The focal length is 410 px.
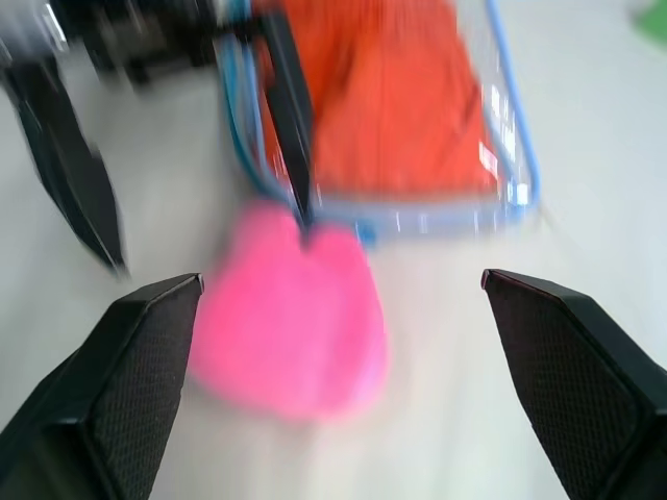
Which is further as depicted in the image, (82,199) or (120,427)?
(82,199)

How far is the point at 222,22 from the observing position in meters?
0.153

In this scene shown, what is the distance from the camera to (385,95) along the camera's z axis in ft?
0.838

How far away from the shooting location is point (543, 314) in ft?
0.252

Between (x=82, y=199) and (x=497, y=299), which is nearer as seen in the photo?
(x=497, y=299)

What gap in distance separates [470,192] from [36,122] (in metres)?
0.227

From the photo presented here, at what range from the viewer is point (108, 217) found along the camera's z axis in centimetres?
14.7

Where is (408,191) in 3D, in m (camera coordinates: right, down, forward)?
(0.048, -0.035, 0.246)

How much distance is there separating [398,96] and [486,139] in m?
0.066

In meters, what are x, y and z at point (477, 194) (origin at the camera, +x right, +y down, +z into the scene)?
(0.096, -0.036, 0.264)

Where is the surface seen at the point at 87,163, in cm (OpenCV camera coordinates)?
(-8.4, -3.0, 14.2)

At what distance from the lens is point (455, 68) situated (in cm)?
27.8

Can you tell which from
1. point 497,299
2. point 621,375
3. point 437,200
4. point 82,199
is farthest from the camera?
point 437,200

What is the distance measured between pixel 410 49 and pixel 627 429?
26.9 centimetres

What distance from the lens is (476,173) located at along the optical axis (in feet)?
0.862

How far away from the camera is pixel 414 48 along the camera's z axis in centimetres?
27.5

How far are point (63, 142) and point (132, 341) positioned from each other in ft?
0.336

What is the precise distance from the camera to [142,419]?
0.067m

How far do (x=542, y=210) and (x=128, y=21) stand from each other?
0.269 m

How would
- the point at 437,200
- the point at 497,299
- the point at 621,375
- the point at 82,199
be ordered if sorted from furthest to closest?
the point at 437,200
the point at 82,199
the point at 497,299
the point at 621,375

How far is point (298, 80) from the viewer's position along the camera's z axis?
16.7cm

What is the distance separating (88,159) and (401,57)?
0.206 meters
